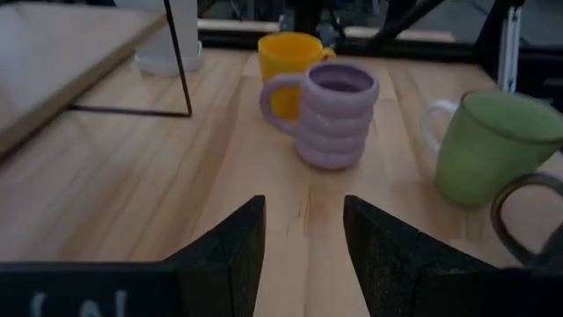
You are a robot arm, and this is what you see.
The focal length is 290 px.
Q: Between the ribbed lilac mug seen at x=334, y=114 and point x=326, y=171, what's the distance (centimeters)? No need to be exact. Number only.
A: 8
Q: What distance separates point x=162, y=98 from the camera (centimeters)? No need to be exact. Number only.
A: 47
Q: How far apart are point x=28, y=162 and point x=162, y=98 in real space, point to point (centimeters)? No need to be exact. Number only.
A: 20
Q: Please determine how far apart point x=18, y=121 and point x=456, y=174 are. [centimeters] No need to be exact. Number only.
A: 36
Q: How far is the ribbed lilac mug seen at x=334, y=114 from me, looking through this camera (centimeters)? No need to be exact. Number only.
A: 29
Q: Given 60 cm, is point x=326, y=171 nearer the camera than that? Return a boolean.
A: True
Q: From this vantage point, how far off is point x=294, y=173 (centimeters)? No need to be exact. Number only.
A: 35
